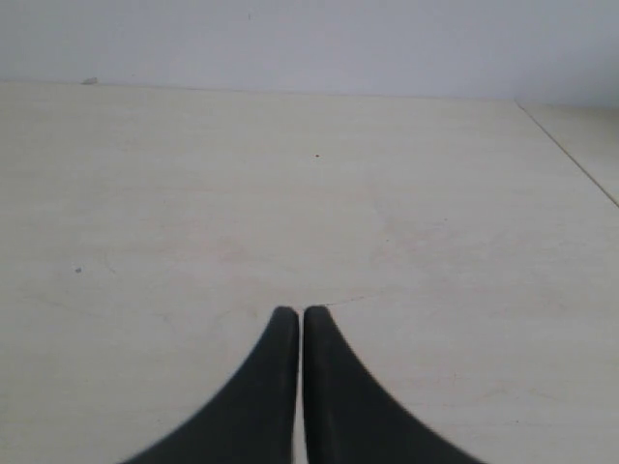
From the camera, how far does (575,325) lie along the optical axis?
33.9cm

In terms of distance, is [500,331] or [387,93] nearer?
[500,331]

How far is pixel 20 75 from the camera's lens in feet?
2.021

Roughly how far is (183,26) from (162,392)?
0.454 meters

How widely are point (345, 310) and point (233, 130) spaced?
11.33 inches

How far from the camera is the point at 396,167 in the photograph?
0.501m

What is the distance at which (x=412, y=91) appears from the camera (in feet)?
2.124

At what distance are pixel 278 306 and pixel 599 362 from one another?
21.4 cm

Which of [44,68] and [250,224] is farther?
[44,68]

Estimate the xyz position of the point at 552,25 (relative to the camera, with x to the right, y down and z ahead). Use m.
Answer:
(0.302, -0.231, 0.594)

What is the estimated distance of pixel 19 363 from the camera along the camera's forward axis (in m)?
0.285

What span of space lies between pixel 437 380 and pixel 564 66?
517mm

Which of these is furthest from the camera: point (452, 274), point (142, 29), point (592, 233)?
point (142, 29)

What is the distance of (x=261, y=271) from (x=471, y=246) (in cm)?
17.7

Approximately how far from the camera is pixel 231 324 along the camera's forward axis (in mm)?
319

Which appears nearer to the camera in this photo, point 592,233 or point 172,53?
point 592,233

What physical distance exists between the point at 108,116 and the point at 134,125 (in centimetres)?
3.9

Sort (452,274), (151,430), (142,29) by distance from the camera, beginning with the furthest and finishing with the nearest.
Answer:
(142,29) → (452,274) → (151,430)

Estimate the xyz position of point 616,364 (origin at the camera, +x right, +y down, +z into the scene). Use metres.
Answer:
(0.201, 0.099, 0.313)

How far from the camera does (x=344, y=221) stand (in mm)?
418

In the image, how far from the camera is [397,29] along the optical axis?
0.591 meters

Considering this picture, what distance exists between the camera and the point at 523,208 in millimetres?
454

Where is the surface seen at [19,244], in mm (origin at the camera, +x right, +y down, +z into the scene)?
(-221, 24, 369)
